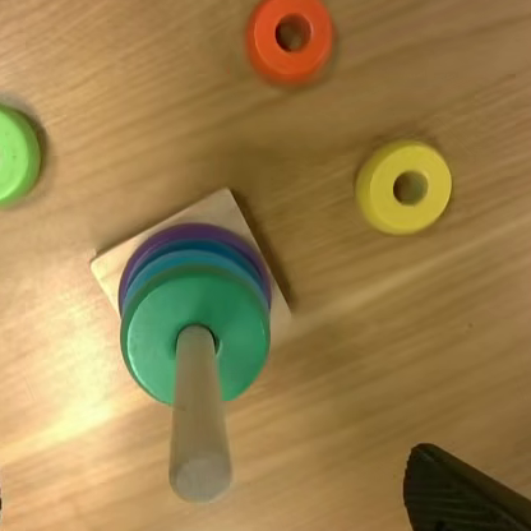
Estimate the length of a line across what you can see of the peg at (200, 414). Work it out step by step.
Real size ≈ 1.3 cm
Edges: (172, 414), (224, 414)
Apparent size = 224 − 172 = 52 px
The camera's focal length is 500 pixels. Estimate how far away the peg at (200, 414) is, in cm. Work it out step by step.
Distance from the camera = focal length × real size ÷ apparent size = 500 × 1.3 ÷ 52 = 12.5 cm
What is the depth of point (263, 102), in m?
0.265
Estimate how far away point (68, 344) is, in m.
0.294
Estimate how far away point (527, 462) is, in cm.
32.0
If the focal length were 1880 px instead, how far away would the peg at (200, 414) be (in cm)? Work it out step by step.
Distance from the camera = focal length × real size ÷ apparent size = 1880 × 1.3 ÷ 52 = 47.0 cm
